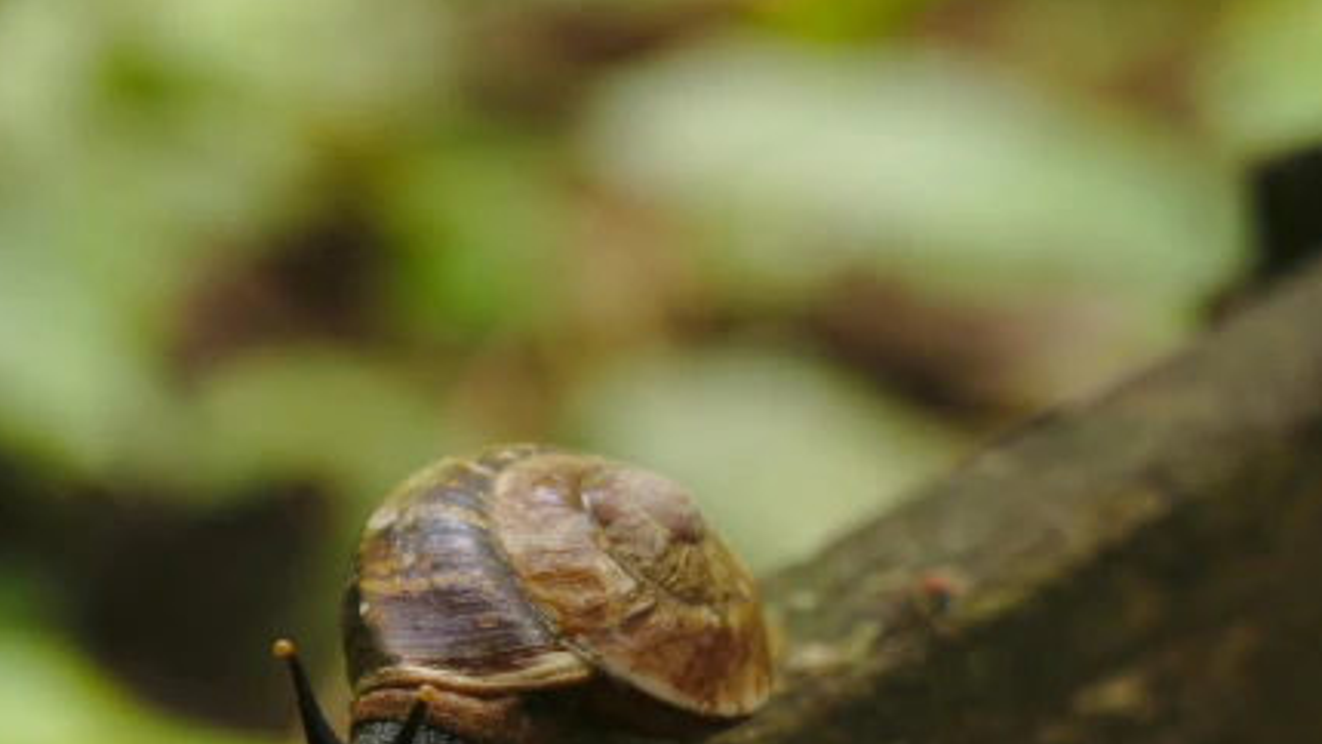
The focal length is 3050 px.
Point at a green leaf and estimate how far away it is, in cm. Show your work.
Location: (908, 173)
Endpoints: (588, 124), (1240, 229)
Span in pixels = √((1240 − 588)² + (229 − 124)²) = 660 px
Physical span ≈ 10.0 cm
Distance from the camera = focal length × physical span / span in pixels = 3050 × 10.0 / 660 = 46.2 cm
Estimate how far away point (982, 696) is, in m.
0.168
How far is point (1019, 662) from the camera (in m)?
0.170
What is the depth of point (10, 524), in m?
0.476
